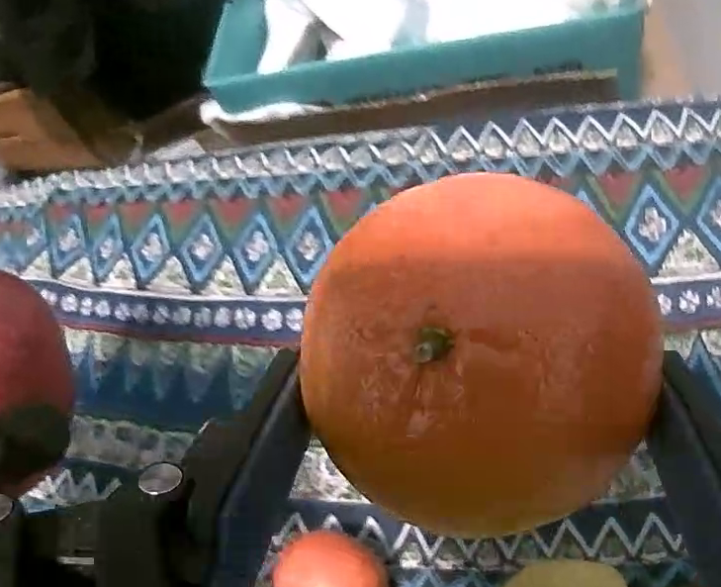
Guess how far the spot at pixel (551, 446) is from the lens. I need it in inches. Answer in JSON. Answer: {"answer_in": 3.4}
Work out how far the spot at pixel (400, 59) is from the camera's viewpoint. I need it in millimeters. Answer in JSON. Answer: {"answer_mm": 426}
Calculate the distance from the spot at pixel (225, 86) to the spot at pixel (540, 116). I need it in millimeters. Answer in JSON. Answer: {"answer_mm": 266}
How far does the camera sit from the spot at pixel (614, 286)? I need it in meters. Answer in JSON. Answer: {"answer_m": 0.089}
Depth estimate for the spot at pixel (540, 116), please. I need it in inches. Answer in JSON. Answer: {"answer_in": 12.4}
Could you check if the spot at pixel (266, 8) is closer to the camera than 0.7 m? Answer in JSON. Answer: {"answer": true}
